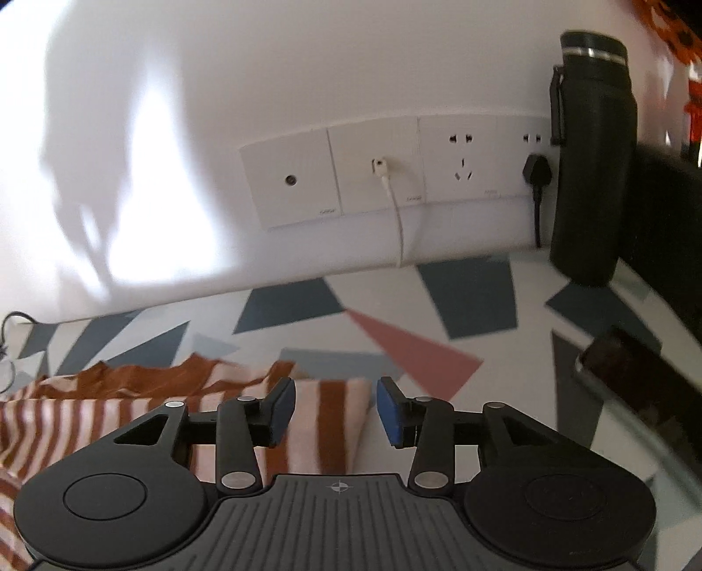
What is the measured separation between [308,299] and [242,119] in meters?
0.188

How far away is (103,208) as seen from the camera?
1.008 feet

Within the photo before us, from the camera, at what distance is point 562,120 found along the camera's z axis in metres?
0.209

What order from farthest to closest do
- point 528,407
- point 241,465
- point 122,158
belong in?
point 122,158 > point 528,407 > point 241,465

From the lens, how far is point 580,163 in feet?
0.699

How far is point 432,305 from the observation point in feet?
0.928

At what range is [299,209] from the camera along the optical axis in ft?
1.040

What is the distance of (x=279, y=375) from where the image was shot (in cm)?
21.8

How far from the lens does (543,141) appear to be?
0.265 m

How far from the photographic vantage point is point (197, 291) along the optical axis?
369mm

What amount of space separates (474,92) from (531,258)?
0.184m

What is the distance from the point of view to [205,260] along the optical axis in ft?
1.142

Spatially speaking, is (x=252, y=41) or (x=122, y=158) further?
(x=122, y=158)

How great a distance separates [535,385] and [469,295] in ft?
0.368

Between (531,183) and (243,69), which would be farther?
(531,183)

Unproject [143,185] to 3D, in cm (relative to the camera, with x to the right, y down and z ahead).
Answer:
(-20.8, -13.2, 29.7)

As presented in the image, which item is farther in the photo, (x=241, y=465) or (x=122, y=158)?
(x=122, y=158)

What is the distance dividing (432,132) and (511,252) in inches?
6.22

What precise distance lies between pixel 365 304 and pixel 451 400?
0.127 meters

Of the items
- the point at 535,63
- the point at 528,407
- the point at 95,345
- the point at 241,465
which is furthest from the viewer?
the point at 95,345

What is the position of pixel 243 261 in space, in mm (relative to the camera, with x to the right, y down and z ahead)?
(-100, -49, 349)

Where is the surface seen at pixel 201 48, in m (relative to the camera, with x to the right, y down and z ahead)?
(-0.126, -0.243, 0.221)

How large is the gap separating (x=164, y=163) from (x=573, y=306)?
1.383 feet
